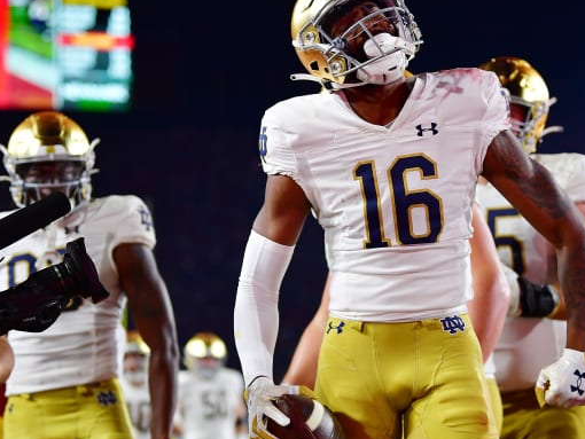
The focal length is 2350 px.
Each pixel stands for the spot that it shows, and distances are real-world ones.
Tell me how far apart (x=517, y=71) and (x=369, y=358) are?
9.18 feet

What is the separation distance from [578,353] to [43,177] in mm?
2994

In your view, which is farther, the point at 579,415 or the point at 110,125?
the point at 110,125

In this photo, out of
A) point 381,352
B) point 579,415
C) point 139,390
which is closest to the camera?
point 381,352

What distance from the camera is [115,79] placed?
1027 inches

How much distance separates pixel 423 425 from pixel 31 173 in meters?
3.07

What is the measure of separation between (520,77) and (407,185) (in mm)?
2654

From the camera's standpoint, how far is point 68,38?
25.5 meters

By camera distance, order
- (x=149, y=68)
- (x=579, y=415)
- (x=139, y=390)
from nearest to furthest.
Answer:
1. (x=579, y=415)
2. (x=139, y=390)
3. (x=149, y=68)

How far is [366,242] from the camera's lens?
16.6 feet

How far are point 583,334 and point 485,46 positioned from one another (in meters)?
27.8

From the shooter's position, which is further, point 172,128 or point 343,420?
point 172,128

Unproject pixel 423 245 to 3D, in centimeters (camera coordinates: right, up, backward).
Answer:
(28, -6, -500)

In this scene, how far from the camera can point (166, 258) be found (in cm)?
3303

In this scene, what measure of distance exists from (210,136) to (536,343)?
28212 mm

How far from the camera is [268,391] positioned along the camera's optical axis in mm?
4881

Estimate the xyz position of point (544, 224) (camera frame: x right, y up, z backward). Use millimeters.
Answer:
(559, -10, -5214)

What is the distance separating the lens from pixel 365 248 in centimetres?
508

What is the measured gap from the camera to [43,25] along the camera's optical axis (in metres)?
25.4

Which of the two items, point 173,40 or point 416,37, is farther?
point 173,40

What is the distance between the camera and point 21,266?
739cm

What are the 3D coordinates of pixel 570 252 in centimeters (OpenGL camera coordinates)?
(62, -7, -523)

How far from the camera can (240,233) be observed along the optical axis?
3378cm
